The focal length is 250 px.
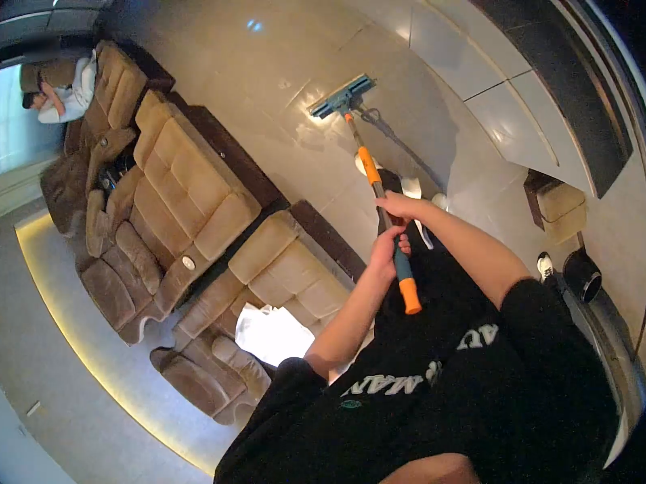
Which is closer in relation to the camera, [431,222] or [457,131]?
[431,222]

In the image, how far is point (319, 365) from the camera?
409 millimetres

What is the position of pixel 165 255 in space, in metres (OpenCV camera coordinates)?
(-1.061, 0.087, 1.440)

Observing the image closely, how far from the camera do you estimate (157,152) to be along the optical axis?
1.147m

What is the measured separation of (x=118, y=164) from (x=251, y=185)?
1.157m

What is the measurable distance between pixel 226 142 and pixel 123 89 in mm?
985

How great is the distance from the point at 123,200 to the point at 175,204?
611 mm

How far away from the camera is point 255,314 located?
1369 millimetres

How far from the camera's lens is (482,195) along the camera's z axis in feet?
3.909

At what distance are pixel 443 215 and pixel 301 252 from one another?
33.32 inches

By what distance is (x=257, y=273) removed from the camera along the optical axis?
4.087ft

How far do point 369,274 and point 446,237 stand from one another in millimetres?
158

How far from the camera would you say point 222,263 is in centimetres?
135.1

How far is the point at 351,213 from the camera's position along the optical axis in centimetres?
151.8

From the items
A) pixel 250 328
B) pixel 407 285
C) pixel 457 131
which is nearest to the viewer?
pixel 407 285

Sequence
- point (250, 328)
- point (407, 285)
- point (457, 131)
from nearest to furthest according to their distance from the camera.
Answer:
point (407, 285) → point (457, 131) → point (250, 328)

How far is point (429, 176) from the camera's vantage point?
4.113 ft

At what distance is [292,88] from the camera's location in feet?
3.981

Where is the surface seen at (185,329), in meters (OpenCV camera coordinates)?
(-1.022, 0.659, 1.578)

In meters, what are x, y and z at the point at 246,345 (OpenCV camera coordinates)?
(-0.484, 0.671, 1.462)

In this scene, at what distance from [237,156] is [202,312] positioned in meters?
1.055

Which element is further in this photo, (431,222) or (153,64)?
(153,64)
